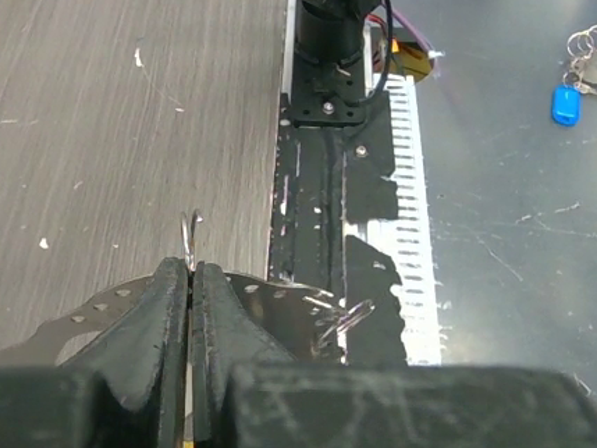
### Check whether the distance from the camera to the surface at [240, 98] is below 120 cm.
Yes.

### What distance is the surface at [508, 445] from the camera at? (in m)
0.035 m.

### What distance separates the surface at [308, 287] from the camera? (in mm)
470 mm.

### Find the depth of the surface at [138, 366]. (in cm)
7.9 cm.

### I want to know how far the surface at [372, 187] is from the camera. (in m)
0.536 m.

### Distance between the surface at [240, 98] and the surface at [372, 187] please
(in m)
0.159 m.

